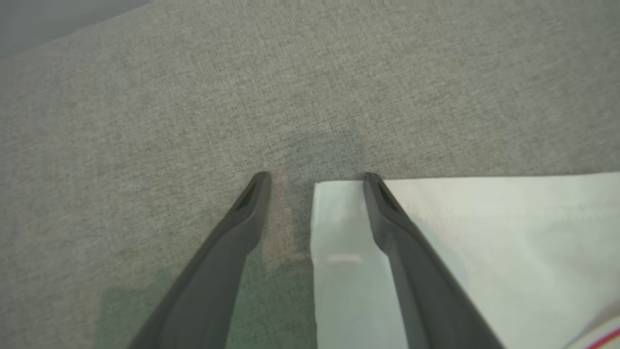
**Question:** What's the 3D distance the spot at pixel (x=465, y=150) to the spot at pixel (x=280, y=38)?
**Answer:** 10.6 cm

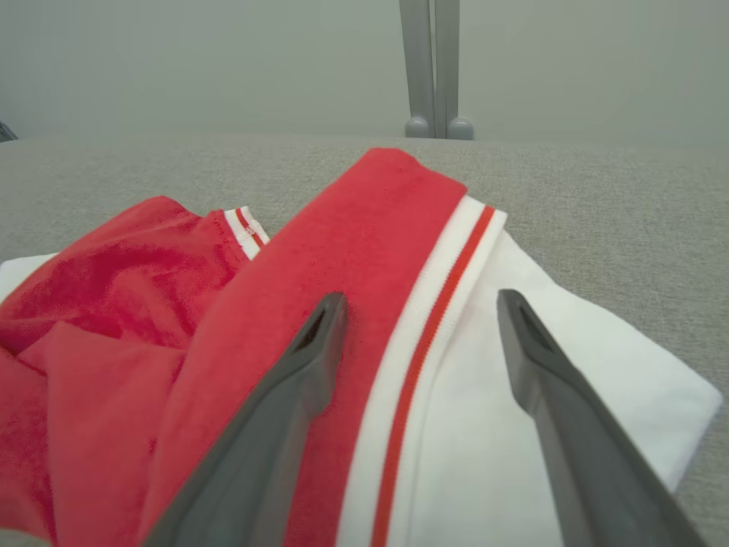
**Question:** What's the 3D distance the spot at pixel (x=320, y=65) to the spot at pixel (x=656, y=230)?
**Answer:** 52.7 cm

